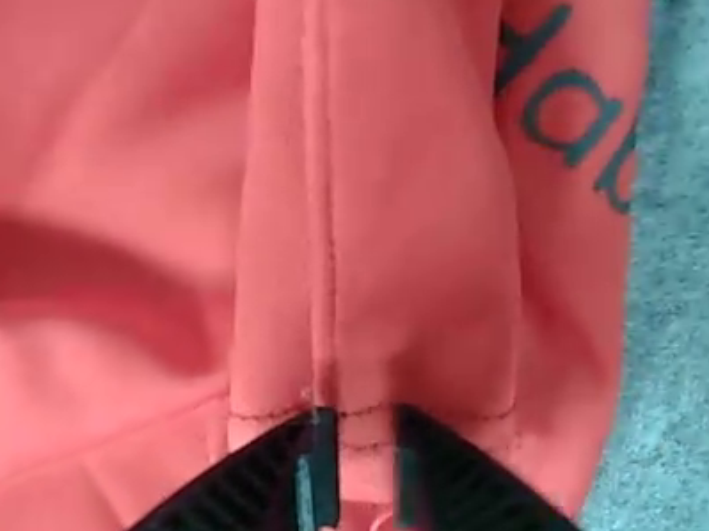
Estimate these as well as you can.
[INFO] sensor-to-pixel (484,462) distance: 0.109 m
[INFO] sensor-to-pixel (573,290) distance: 0.135 m
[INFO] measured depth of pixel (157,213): 0.141 m
